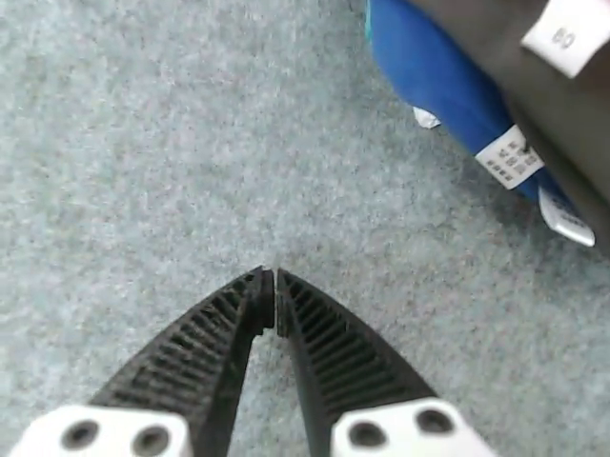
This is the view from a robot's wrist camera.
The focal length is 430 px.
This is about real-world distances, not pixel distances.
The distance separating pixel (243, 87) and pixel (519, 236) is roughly 10.2 cm.
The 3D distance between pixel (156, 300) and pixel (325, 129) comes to 7.5 cm.
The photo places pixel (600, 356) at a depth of 14.4 cm.
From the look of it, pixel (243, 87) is 13.7 cm from the camera.
